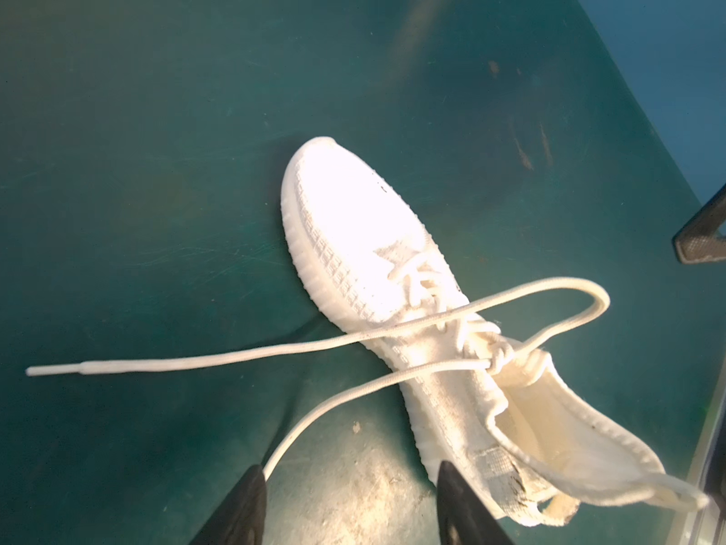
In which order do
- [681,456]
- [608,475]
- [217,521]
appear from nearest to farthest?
1. [217,521]
2. [608,475]
3. [681,456]

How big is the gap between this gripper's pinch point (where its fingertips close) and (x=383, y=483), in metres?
0.105

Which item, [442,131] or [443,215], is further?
[442,131]

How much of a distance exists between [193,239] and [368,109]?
16.5cm

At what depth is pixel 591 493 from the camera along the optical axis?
0.402 ft

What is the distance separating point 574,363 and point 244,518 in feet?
0.983

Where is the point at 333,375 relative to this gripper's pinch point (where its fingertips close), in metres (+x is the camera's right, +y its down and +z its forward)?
(-0.014, 0.001, 0.090)

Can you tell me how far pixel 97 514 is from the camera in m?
0.120

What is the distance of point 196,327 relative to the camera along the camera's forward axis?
6.14 inches

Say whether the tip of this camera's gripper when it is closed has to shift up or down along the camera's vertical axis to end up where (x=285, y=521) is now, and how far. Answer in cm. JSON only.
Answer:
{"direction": "down", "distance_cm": 6.3}

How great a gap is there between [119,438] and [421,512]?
0.169 metres

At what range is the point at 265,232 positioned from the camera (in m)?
0.186

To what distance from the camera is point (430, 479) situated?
17.8cm

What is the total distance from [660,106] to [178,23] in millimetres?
644

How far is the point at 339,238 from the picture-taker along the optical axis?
168mm

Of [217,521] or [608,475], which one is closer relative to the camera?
[217,521]

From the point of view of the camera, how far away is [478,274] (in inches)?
9.94

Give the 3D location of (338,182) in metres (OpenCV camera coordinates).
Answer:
(-0.015, -0.048, 0.180)

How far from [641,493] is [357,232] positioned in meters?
0.162

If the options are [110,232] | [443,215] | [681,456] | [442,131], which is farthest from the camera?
[681,456]

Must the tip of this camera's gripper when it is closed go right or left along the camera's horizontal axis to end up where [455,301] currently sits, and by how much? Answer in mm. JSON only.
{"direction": "right", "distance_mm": 56}

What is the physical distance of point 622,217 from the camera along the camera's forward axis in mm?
378

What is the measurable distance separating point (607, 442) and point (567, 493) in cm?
3.1

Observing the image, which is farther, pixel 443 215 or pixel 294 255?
pixel 443 215

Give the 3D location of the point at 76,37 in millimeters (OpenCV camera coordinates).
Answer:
(-160, -122, 172)

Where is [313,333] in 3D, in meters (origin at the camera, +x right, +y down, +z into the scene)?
(-0.031, 0.035, 0.182)

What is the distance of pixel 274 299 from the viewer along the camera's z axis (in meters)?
0.177
